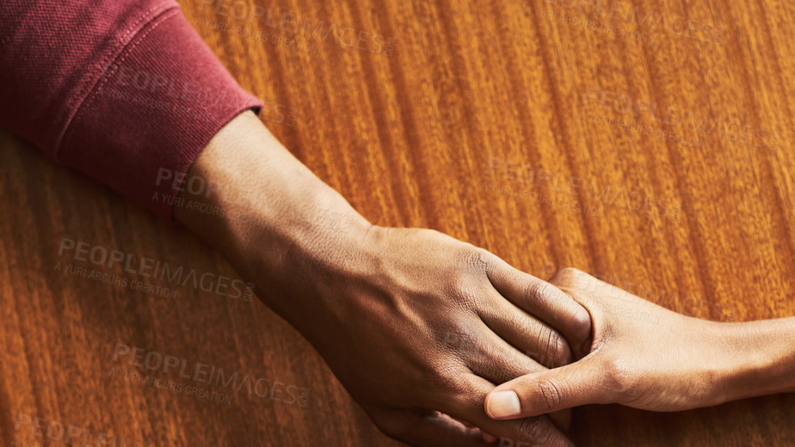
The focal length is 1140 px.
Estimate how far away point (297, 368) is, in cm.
60.1
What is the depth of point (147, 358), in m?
0.602
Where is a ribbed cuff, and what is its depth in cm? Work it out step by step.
Pixel: (154, 116)
Edge pixels: (111, 186), (201, 39)
Size in the image = sqrt((201 - 111)^2 + (186 - 39)^2) = 172 px
Actual size: about 8.5 cm
Depth = focal length * actual size / size in the image = 1140 * 8.5 / 172 = 56.3 cm
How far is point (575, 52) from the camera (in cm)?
60.6
